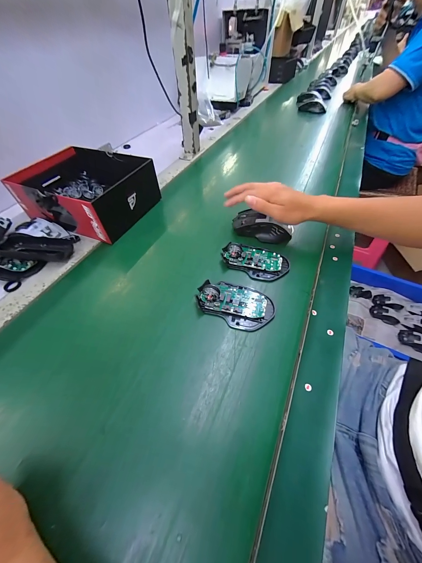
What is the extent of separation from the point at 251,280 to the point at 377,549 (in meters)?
0.397

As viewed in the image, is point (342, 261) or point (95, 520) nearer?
point (95, 520)

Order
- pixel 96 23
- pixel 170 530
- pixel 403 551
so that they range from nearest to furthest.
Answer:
pixel 170 530 → pixel 403 551 → pixel 96 23

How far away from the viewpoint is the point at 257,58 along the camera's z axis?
0.937 metres

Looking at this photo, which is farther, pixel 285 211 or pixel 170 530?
pixel 285 211

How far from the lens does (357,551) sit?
27.9 centimetres

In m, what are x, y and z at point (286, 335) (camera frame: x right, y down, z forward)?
(0.105, 0.076, 0.299)

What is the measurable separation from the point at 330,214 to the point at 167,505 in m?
0.433

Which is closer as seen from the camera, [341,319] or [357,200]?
[341,319]

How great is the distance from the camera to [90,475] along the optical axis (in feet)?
0.734

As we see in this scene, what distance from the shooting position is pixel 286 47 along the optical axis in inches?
59.16

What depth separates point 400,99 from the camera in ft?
2.596

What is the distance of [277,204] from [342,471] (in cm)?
42.9

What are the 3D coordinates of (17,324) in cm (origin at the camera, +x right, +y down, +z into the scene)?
(-29.1, 6.5, 32.9)

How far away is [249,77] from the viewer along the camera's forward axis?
99.0 cm

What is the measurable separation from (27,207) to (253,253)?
48.6 centimetres

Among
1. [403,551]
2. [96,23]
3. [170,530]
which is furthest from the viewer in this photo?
[96,23]

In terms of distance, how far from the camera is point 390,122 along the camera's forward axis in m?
0.844

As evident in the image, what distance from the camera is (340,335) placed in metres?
0.299

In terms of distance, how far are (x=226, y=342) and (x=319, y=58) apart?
2785 millimetres

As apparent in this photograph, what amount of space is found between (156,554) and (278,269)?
0.354 metres

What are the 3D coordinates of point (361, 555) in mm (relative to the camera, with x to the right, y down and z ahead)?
(199, 362, 277)

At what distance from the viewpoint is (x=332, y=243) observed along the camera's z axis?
42.1cm
